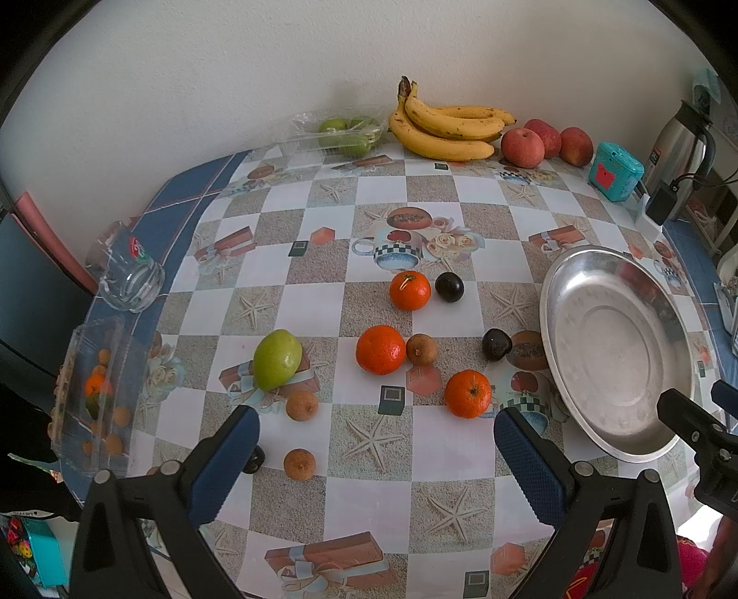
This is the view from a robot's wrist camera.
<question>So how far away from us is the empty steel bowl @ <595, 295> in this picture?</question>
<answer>approx. 25 cm</answer>
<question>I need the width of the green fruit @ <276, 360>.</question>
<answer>approx. 4 cm</answer>
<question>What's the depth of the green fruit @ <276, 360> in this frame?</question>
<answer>approx. 22 cm</answer>
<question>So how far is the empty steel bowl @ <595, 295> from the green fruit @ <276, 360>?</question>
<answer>approx. 34 cm</answer>
